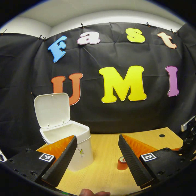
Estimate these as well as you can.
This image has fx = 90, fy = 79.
viewer distance to the desk at [105, 152]: 45.2 centimeters
range to the surface at [128, 114]: 63.8 centimeters
the surface at [112, 84] depth: 63.3 centimeters
more distant: the surface at [159, 93] or the surface at [67, 62]: The surface at [67, 62]
the surface at [125, 98] distance from viewpoint: 62.7 centimeters
the surface at [103, 48] depth from viewpoint: 62.1 centimeters
